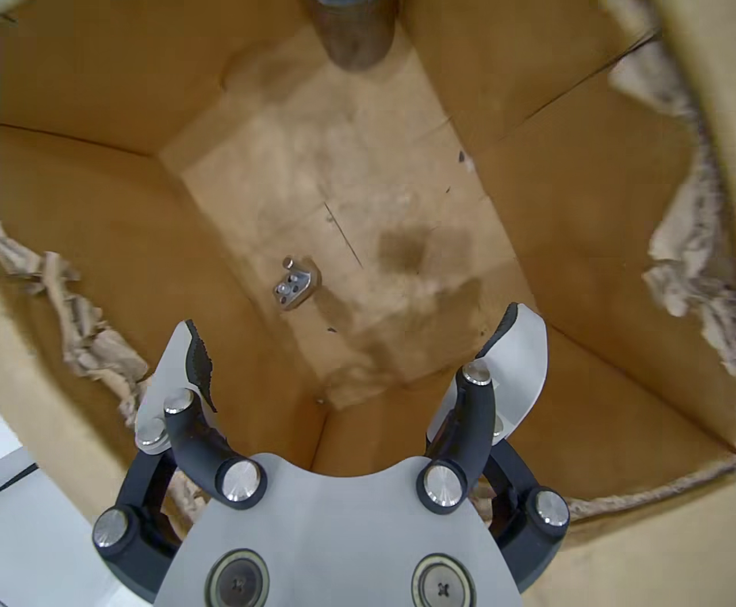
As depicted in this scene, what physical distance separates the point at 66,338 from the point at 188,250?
0.368 ft

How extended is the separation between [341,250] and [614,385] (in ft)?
0.645

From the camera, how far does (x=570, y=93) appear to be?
0.279 ft

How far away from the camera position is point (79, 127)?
0.163 meters

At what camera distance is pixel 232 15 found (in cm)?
15.2

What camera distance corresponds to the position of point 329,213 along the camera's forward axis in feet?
0.734

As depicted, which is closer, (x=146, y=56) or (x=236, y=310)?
(x=146, y=56)

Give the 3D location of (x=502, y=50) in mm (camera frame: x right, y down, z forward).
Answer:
(62, -100, 103)

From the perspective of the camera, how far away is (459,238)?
21.4 centimetres

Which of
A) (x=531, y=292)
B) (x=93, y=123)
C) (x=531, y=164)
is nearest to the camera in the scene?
(x=531, y=164)

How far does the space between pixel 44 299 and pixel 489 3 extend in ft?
0.728

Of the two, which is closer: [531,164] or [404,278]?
[531,164]

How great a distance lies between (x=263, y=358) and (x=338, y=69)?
9.03 inches

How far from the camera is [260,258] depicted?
0.799ft

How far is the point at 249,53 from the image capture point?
18.7cm

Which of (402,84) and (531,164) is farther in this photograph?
(402,84)

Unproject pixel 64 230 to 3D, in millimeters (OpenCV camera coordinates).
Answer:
(-153, -36, 143)

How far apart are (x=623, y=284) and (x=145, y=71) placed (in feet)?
0.898

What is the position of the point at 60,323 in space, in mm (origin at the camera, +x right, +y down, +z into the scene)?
(-132, 12, 122)

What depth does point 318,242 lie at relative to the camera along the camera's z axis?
231 millimetres

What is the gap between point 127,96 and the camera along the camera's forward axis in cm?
16.4

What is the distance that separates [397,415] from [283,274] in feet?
0.494

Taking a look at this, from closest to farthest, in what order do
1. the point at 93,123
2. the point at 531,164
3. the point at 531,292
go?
the point at 531,164 → the point at 93,123 → the point at 531,292
